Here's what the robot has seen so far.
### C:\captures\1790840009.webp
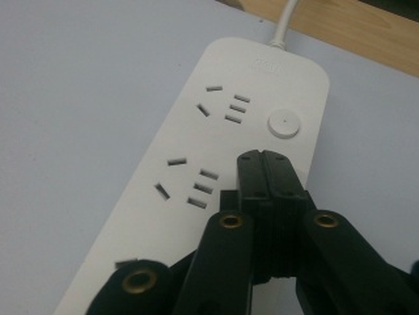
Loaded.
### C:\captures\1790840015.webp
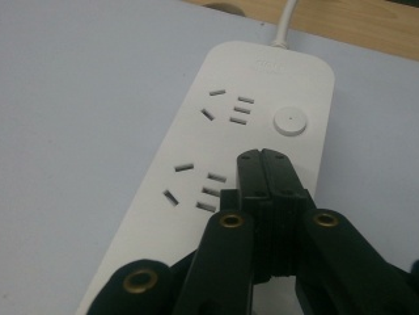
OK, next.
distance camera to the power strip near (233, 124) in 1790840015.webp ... 12.3cm
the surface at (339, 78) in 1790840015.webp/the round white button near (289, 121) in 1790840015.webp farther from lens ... The surface at (339, 78) in 1790840015.webp
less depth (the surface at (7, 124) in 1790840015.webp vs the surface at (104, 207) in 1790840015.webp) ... The surface at (104, 207) in 1790840015.webp
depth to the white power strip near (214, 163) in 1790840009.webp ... 11.5cm
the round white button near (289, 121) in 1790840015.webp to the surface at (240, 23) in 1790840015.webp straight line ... 11.6cm
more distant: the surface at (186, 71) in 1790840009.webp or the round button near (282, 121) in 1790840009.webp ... The surface at (186, 71) in 1790840009.webp
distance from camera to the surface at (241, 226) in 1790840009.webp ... 6.9cm
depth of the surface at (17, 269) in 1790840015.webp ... 13.0cm
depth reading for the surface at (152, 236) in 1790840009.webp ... 10.2cm
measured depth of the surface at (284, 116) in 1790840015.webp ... 12.1cm
